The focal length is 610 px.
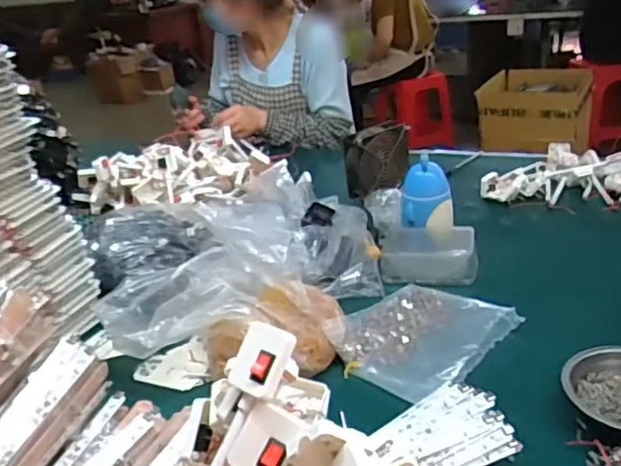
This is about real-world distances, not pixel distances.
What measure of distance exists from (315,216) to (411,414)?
21.22 inches

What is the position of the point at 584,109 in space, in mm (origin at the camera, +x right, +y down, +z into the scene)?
(968, -438, 2146)

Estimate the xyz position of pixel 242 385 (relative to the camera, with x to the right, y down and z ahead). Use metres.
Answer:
(-0.046, 0.103, 0.409)

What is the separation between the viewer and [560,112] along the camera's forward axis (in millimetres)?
2070

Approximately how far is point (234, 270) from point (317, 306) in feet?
0.38

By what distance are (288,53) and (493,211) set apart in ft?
2.12

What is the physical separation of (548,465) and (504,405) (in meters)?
0.09

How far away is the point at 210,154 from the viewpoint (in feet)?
3.79

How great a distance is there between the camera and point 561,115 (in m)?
2.06

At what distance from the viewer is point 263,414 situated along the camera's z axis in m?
0.40

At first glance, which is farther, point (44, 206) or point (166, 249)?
point (166, 249)

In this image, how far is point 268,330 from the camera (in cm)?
42.3

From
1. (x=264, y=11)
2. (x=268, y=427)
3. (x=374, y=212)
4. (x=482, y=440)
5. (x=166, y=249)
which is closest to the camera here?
(x=268, y=427)

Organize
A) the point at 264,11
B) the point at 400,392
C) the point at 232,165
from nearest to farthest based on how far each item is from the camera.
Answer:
the point at 400,392, the point at 232,165, the point at 264,11

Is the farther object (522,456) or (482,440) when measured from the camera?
(522,456)

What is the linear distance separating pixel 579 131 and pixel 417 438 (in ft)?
6.22

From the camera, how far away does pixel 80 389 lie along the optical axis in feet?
1.92

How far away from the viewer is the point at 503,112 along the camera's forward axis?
227.3 cm

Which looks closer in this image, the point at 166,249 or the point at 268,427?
the point at 268,427

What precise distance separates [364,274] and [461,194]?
36.7 centimetres

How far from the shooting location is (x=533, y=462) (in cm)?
58.2

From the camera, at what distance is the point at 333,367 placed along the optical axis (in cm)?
73.3

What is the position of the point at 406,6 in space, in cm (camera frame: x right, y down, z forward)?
(43.3, -102.3, 274.8)
